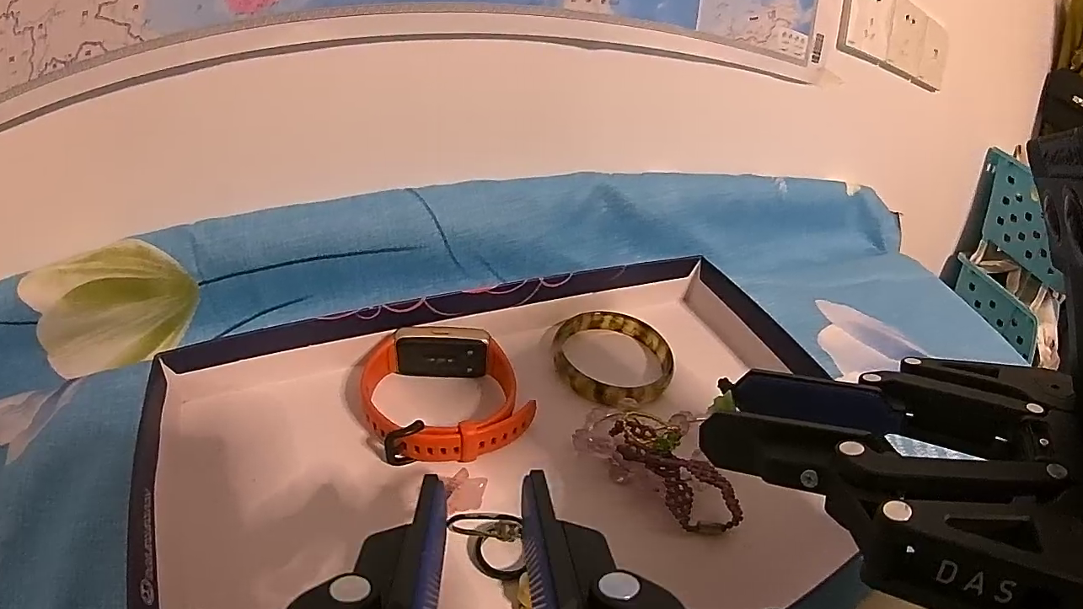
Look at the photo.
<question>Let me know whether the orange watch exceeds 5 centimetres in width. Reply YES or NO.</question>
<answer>YES</answer>
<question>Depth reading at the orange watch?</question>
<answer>The orange watch sits about 19.7 centimetres away.</answer>
